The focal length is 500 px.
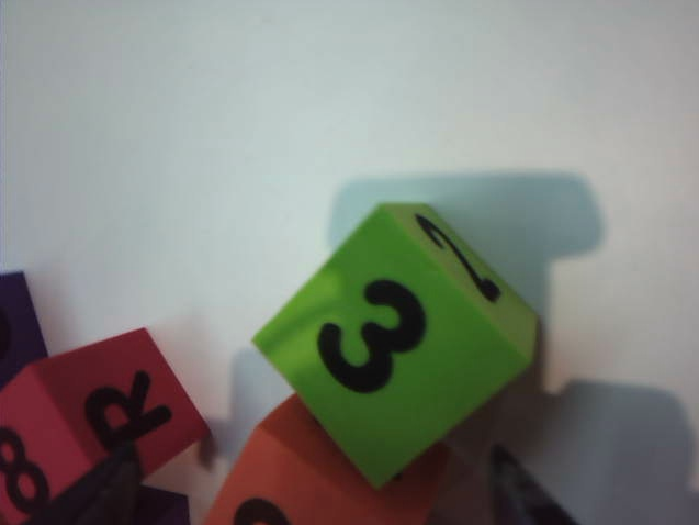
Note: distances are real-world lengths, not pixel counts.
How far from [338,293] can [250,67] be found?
0.101 metres

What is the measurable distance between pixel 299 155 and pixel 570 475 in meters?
0.134

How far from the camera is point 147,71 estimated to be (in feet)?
0.628

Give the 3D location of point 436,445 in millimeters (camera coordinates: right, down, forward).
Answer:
(28, 58, 158)

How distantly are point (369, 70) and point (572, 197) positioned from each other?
74 millimetres

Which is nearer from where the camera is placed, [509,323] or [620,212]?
[509,323]

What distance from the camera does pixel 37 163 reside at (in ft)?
0.711

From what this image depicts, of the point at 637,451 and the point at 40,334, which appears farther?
the point at 40,334

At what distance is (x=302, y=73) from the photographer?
16.9 centimetres

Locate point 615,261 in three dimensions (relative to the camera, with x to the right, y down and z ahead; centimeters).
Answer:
(7.5, 0.0, 14.0)

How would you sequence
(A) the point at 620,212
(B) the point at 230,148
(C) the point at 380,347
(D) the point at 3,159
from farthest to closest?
1. (D) the point at 3,159
2. (B) the point at 230,148
3. (A) the point at 620,212
4. (C) the point at 380,347

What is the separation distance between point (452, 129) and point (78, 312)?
0.173 meters

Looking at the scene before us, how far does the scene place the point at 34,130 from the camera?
21.5 cm

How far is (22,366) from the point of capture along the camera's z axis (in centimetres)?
21.4

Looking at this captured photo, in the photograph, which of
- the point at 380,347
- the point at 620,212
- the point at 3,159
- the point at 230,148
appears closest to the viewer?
the point at 380,347

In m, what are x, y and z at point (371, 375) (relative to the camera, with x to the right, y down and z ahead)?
(0.005, 0.026, 0.116)

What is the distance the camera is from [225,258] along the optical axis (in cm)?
18.8

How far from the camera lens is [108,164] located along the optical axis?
0.665 feet

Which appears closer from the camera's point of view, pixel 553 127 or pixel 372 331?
pixel 372 331

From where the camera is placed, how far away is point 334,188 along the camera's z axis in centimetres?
16.9

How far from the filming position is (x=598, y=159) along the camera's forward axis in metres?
0.139

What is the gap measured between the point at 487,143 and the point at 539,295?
4.8cm

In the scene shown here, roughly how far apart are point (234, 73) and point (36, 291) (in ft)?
0.443
